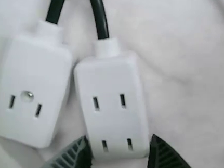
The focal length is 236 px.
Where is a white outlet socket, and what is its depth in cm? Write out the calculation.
Pixel: (111, 106)
Edge pixels: (101, 40), (120, 157)
Span in pixels = √((120 − 101)² + (157 − 40)²) = 119 px
Real span ≈ 5.8 cm
Distance = focal length × real span / span in pixels = 236 × 5.8 / 119 = 11.5 cm
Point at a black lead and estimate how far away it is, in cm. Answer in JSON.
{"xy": [95, 12], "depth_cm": 9.9}
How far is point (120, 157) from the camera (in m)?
0.12
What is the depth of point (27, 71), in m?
0.10
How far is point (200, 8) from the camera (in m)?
0.10
